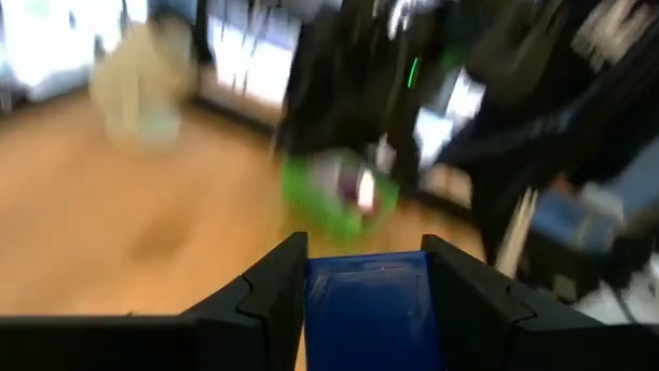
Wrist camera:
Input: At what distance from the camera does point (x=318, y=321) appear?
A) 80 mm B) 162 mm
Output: A)
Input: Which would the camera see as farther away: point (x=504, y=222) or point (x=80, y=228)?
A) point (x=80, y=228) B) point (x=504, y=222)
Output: B)
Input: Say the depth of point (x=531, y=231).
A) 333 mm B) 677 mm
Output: B)
